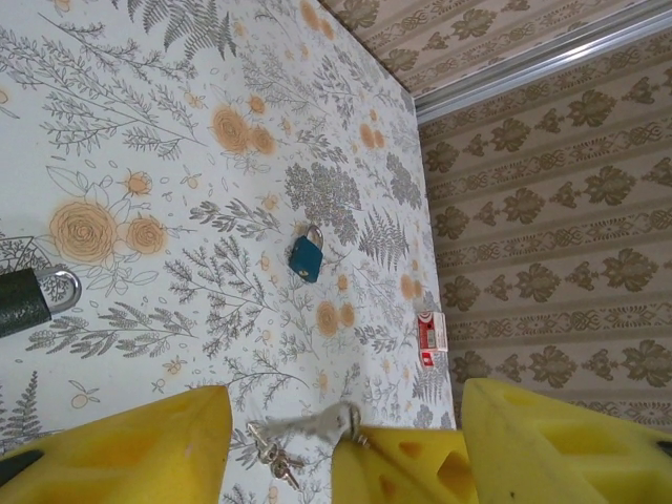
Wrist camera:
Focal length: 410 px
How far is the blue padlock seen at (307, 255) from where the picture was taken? That's 42.7 cm.
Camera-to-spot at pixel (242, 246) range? Somewhere near 37.2 cm.
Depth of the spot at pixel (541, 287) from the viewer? Estimated at 70.1 cm.
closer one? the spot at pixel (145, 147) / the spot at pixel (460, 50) The spot at pixel (145, 147), by the look of it.
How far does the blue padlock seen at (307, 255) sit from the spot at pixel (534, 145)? I'd say 54.0 cm.
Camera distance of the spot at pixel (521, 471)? It's 6.5 cm away.
